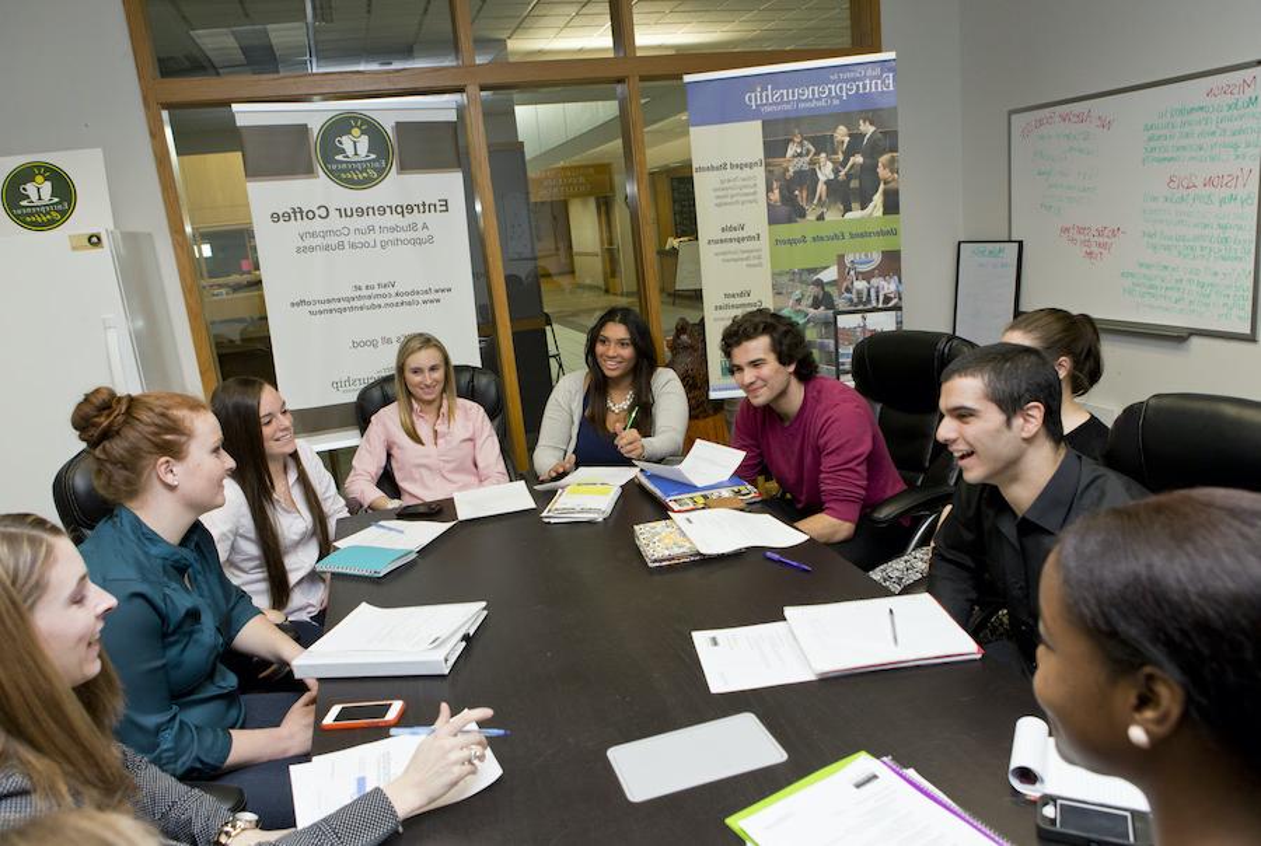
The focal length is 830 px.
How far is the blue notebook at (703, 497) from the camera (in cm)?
239.6
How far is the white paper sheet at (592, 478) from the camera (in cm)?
270.3
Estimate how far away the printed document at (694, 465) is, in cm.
256.6
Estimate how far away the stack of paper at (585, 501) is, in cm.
239.0
